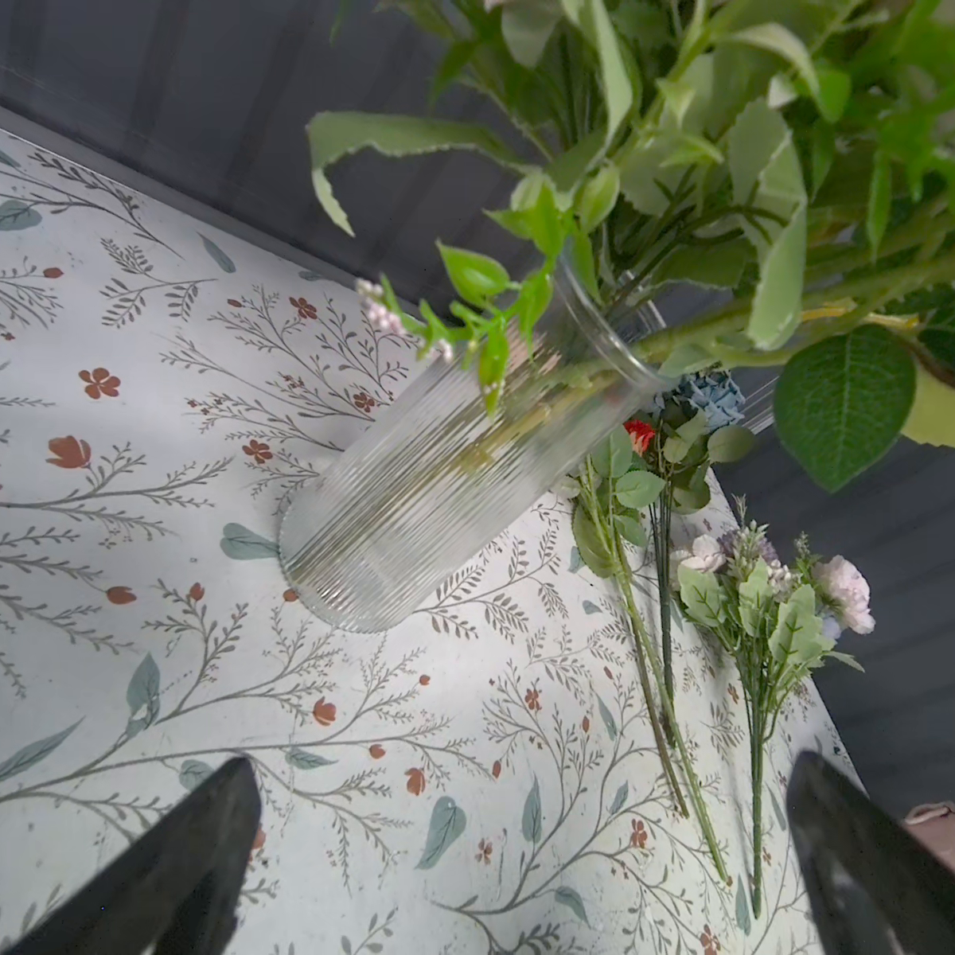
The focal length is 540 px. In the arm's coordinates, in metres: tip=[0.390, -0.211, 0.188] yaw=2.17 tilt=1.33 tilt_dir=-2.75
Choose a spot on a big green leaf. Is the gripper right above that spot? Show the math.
Big green leaf: pixel (846, 386)
Where the gripper would land: (197, 923)
Offset right in the image ≈ 0.044 m
Offset up in the image ≈ 0.074 m
Image right, in the arm's axes = (cos(yaw), sin(yaw)) = (cos(2.17), sin(2.17)) = (-0.564, 0.826)
Image up, in the arm's axes = (-sin(yaw), cos(yaw)) = (-0.826, -0.564)
Move = offset right × image right + offset up × image up = 0.044 × (-0.564, 0.826) + 0.074 × (-0.826, -0.564) = (-0.086, -0.005) m
Target = tip + move = (0.390, -0.211) + (-0.086, -0.005) = (0.304, -0.216) m
Length of the move = √((-0.086)² + (-0.005)²) = 0.086 m
Lined up (within 0.02 m)? 0.086 ≥ 0.02, so no
